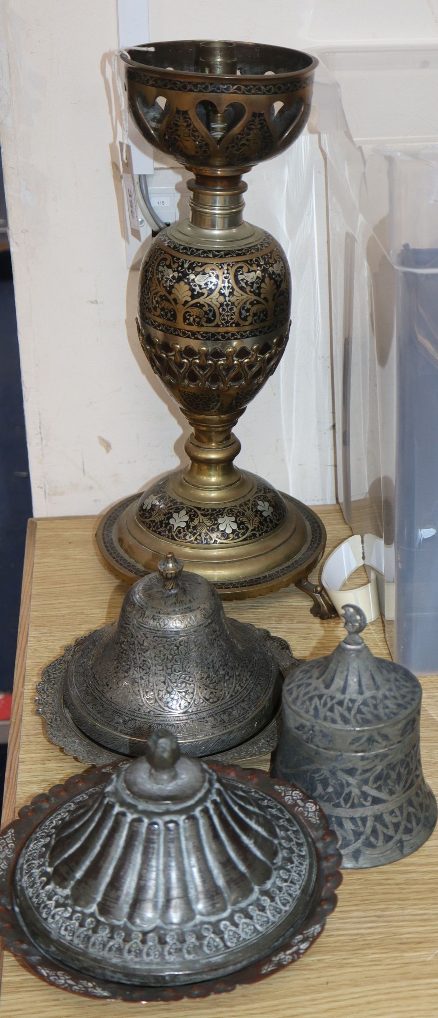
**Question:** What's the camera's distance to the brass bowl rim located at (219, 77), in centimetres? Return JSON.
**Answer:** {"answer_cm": 113.9}

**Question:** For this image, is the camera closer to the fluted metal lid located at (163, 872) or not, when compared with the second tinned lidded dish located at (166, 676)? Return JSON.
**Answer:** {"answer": true}

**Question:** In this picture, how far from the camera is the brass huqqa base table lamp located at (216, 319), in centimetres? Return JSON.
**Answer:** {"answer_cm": 122.1}

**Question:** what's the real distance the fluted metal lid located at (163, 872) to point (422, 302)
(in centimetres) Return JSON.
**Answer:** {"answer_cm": 44.4}

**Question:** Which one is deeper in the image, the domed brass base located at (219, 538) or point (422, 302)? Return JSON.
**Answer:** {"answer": "domed brass base located at (219, 538)"}

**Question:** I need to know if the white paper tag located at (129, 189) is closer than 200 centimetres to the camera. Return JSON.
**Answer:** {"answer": true}

